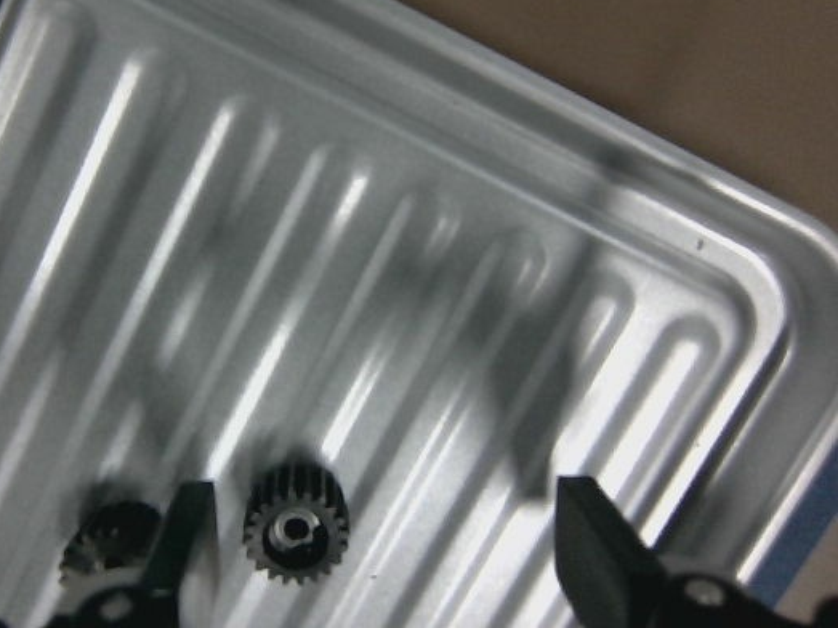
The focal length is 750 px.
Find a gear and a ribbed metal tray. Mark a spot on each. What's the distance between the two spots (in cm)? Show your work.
Gear: pixel (295, 523), depth ≈ 16.0 cm
Ribbed metal tray: pixel (173, 210), depth ≈ 15.6 cm
Offset in the image plane ≈ 7.2 cm
Depth offset = 16.0 - 15.6 = 0.4 cm
Straight-line distance = √(offset in the image plane² + depth offset²) = √(7.2² + 0.4²) = 7.2 cm
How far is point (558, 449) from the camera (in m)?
0.161
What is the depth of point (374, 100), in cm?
15.1
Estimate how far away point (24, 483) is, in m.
0.165
